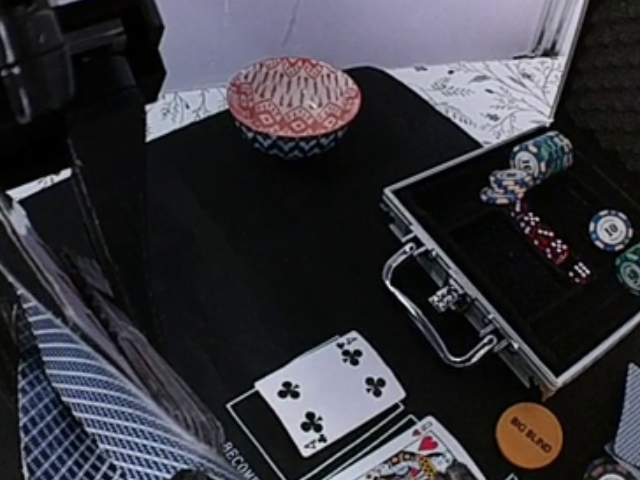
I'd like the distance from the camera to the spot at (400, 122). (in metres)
Approx. 0.579 metres.
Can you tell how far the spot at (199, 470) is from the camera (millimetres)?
Approx. 95 millimetres.
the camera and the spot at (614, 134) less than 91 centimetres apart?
Yes.
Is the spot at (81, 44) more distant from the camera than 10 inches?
No.
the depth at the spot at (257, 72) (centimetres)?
Approx. 53.0 centimetres.
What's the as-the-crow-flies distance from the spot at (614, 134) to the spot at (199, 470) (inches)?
Approx. 20.2 inches.
